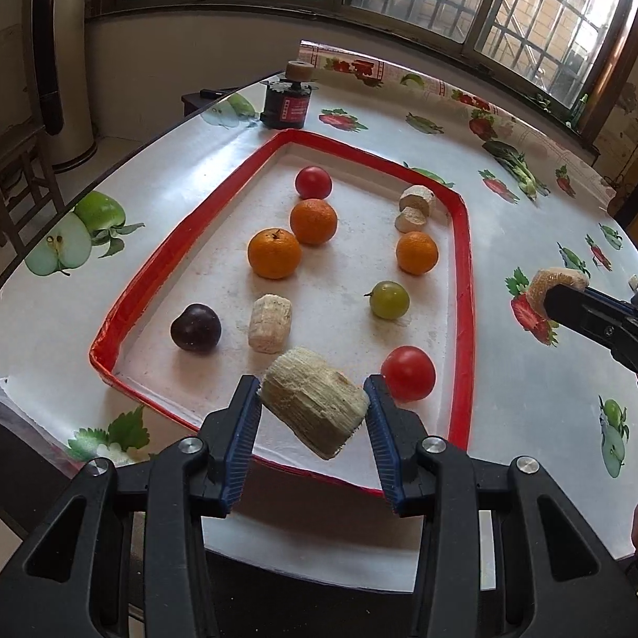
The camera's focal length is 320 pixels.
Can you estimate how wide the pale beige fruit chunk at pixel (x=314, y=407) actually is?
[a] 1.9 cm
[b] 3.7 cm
b
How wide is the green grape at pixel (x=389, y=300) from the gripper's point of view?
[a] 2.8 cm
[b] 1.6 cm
a
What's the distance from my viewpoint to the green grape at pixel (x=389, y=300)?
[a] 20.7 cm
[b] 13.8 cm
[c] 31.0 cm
a
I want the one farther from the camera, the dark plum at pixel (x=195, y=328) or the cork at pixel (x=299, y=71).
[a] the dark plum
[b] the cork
b
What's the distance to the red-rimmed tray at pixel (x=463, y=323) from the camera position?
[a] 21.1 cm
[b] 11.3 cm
a
